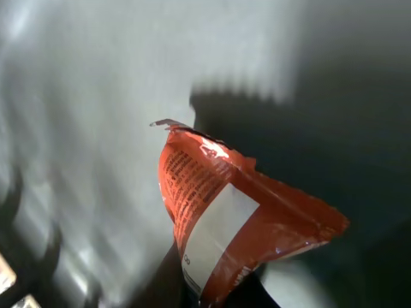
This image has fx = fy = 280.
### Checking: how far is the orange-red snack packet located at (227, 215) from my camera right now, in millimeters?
It's about 62 millimeters away.

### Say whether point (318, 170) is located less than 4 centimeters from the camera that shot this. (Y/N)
N

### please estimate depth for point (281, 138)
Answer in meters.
Roughly 0.077 meters.

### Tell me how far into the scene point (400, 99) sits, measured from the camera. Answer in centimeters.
6.4 centimeters.

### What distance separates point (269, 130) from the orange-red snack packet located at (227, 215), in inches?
That's roughly 1.1 inches.

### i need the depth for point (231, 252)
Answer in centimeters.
Its depth is about 6.0 centimeters.

